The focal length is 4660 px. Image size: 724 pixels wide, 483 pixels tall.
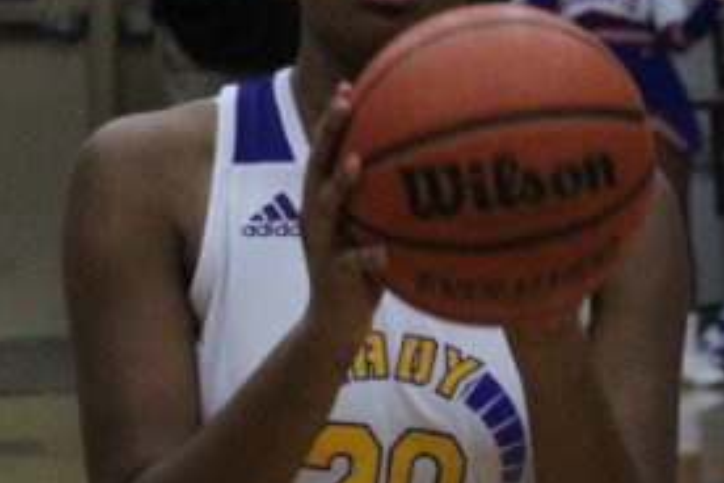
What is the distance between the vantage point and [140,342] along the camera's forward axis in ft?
13.4

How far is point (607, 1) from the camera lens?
15186 millimetres

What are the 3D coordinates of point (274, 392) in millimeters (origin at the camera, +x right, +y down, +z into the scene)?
(-69, 118, 3642)

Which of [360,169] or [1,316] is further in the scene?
[1,316]

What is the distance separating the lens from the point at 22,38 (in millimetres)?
17529

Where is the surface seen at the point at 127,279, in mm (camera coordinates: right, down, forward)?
(-208, 34, 4118)

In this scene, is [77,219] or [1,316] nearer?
[77,219]

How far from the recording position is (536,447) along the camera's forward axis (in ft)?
12.7

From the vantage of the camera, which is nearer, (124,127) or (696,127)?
(124,127)

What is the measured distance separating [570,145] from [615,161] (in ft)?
0.23

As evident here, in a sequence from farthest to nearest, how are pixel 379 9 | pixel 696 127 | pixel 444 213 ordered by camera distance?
pixel 696 127, pixel 379 9, pixel 444 213

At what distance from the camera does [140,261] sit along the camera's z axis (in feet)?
13.5

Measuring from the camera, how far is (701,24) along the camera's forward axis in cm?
1520

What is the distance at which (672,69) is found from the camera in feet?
51.1

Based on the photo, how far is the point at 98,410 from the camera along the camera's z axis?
4114 mm

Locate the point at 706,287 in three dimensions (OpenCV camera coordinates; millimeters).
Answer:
(1292, 172, 17441)

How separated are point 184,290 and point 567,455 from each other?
48cm

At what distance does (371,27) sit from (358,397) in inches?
12.6

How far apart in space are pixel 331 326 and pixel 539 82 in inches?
9.7

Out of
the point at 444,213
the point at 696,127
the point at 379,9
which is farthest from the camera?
the point at 696,127

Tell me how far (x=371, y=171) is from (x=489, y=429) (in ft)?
2.25

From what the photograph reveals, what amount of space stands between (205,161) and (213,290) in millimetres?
135

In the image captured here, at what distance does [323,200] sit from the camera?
343 centimetres
